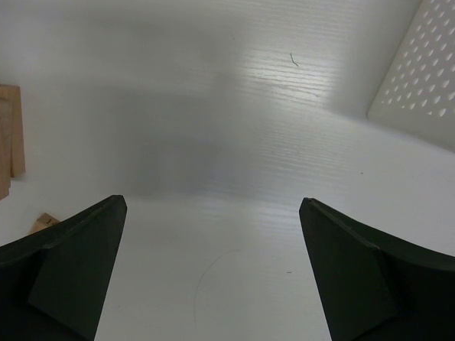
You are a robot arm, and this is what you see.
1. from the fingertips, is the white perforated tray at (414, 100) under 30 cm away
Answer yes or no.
yes
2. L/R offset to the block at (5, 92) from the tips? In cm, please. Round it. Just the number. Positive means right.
-16
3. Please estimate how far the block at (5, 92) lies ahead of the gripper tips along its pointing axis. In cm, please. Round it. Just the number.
11
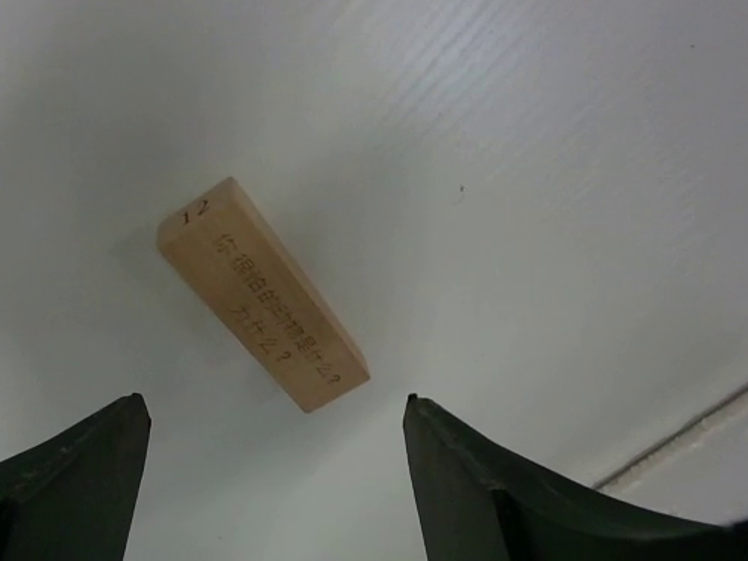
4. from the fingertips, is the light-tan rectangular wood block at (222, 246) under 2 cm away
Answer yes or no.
no
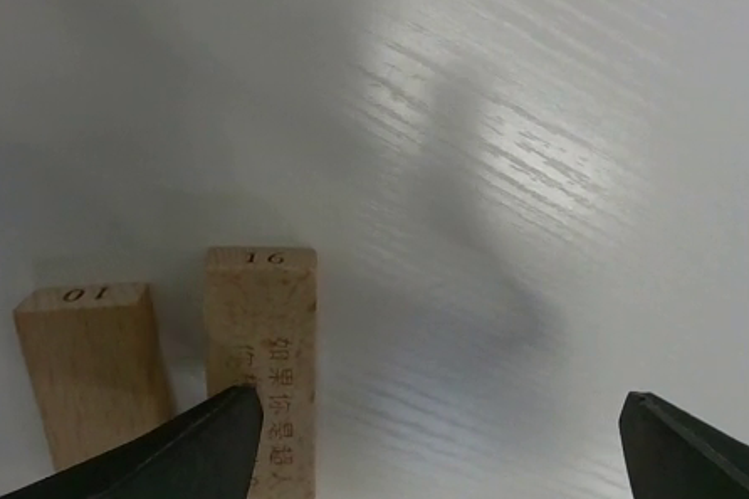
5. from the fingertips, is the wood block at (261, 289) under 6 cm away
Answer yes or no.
yes
